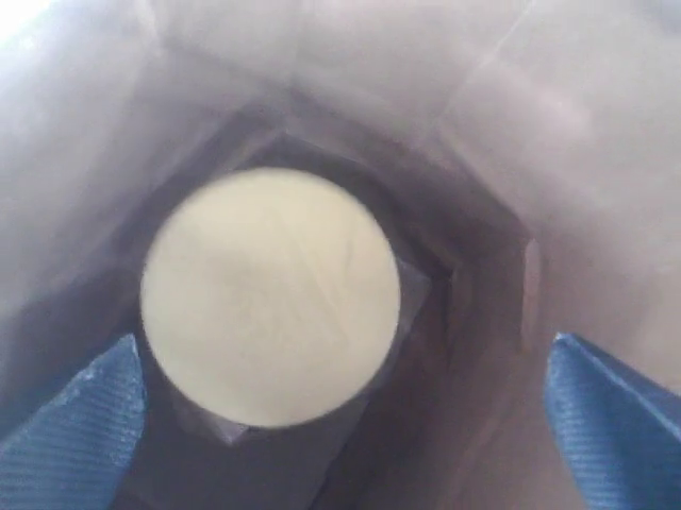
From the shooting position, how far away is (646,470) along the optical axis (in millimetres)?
85

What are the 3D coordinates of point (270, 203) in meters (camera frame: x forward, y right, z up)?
(0.199, -0.026, 0.011)

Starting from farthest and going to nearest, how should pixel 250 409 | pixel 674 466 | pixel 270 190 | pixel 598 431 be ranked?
pixel 270 190
pixel 250 409
pixel 598 431
pixel 674 466

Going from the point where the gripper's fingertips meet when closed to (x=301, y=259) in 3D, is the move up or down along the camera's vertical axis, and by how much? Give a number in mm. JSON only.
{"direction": "up", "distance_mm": 21}

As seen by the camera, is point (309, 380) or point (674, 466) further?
point (309, 380)

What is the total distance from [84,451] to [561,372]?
0.310 ft

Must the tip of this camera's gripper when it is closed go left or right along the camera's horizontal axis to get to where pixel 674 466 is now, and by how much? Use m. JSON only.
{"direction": "right", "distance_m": 0.048}

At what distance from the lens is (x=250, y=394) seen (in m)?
0.180

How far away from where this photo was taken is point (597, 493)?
9.9 centimetres

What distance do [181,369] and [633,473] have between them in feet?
0.450

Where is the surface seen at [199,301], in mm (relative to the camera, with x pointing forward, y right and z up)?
(186, -49, -25)

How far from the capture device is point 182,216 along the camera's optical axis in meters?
0.194

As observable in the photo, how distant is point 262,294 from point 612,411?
0.400 feet

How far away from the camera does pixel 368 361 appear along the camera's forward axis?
0.619ft

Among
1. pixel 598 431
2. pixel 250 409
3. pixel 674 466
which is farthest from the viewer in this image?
pixel 250 409

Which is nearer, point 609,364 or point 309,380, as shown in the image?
point 609,364

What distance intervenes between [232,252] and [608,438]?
13.4 cm

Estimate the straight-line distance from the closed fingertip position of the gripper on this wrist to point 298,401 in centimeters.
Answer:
6.9

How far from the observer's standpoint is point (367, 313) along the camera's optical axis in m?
0.192

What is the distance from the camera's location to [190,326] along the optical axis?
0.600 ft

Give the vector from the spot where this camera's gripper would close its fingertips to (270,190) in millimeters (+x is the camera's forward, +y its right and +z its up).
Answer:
(81, -28, 48)

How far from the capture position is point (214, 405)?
6.98 inches

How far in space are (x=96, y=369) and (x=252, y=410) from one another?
0.293 feet

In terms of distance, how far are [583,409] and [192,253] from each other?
0.136 metres

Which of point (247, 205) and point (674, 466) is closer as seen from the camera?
point (674, 466)

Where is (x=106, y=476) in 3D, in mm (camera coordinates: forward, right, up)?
(103, -45, -48)

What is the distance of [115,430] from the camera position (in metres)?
0.105
